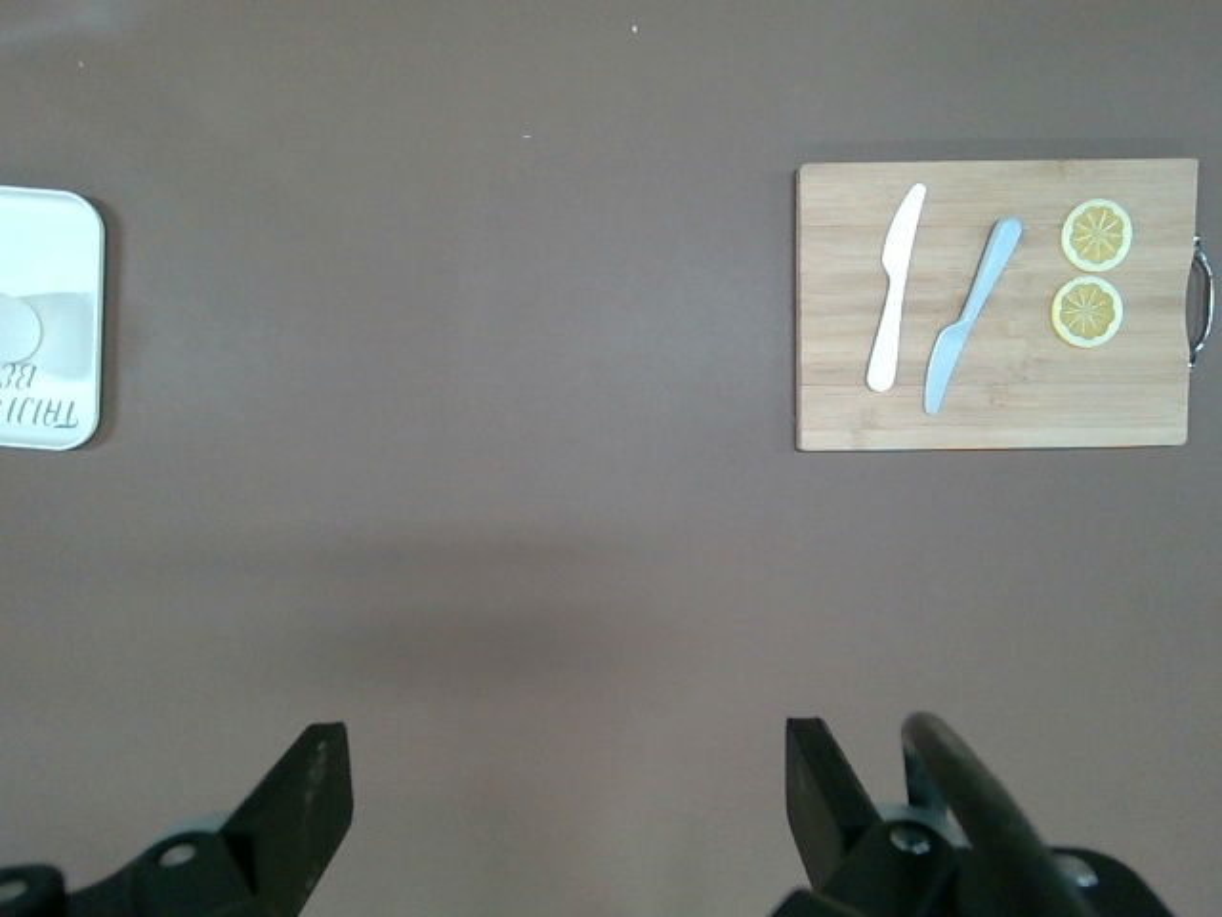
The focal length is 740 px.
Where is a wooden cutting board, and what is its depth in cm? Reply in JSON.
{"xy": [1024, 390], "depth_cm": 62.3}
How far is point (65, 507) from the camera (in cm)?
64.7
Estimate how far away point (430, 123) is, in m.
0.625
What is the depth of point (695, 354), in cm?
63.3
